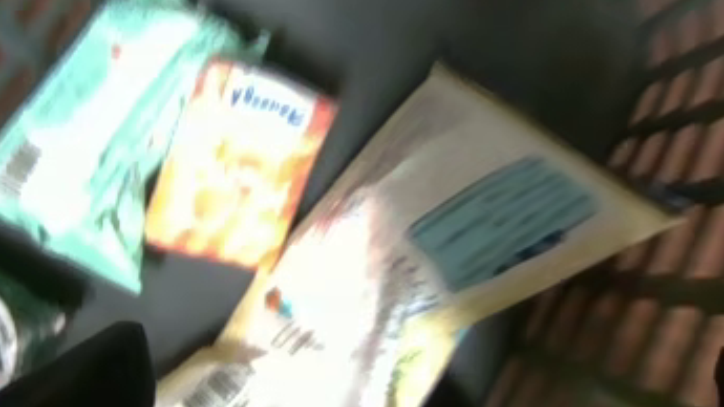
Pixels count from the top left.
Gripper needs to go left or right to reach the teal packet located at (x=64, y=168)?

left

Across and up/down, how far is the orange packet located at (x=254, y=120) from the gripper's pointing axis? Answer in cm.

left by 6.8 cm, down by 4.4 cm

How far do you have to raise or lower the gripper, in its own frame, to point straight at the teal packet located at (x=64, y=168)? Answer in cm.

down by 5.9 cm

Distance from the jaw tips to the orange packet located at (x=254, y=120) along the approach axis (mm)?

167 mm

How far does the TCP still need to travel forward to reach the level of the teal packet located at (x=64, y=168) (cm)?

15.4 cm

